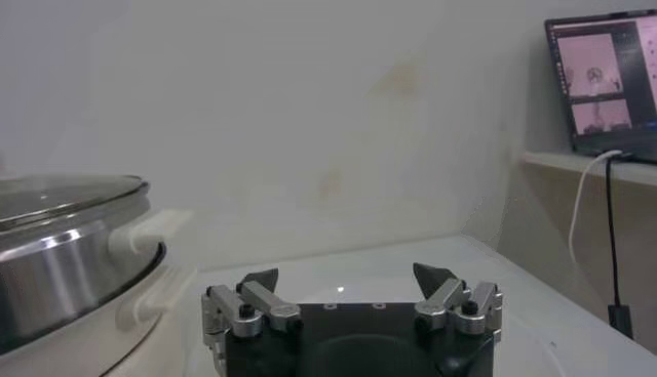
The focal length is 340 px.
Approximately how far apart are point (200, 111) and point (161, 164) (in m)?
0.121

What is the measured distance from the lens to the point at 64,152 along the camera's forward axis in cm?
58.4

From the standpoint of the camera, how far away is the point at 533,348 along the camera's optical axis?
0.339m

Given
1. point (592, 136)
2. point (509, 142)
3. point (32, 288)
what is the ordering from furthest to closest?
point (509, 142) > point (592, 136) > point (32, 288)

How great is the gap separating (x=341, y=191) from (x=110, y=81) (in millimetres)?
449

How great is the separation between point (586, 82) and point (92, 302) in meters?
0.821

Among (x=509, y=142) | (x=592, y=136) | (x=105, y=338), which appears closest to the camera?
(x=105, y=338)

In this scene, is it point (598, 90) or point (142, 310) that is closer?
point (142, 310)

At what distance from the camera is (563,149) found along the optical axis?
710 mm

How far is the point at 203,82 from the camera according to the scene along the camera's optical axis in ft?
1.946

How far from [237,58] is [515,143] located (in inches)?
22.70

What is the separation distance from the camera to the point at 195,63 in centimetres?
58.5

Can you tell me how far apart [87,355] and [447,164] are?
0.633 m

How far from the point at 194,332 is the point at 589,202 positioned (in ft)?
2.732

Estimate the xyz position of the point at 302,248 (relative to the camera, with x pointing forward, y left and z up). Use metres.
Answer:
(0.678, 0.057, -0.107)

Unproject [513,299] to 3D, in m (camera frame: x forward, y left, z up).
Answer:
(0.465, -0.253, -0.145)

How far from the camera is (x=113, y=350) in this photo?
267mm

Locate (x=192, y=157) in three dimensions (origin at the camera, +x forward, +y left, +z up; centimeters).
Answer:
(61.6, 25.3, 6.9)

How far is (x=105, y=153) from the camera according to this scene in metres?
0.594

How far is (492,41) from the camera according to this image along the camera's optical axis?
654 millimetres

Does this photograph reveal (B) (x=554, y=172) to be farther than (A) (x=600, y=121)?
Yes

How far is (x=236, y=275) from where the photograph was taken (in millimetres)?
621

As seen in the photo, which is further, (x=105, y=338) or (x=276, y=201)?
(x=276, y=201)
